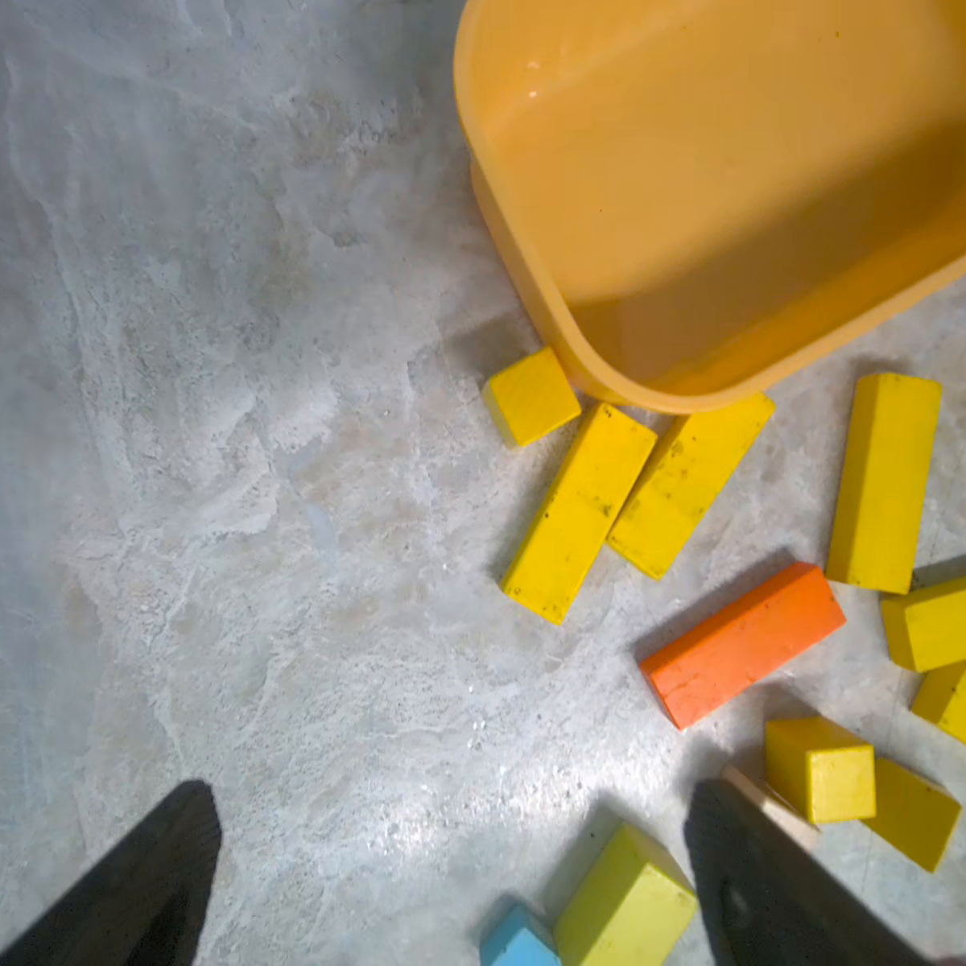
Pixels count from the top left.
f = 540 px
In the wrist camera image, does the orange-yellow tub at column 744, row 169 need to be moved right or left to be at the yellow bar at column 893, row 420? right
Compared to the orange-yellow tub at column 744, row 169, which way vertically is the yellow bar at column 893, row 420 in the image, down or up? down
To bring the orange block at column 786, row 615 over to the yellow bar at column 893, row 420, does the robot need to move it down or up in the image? up
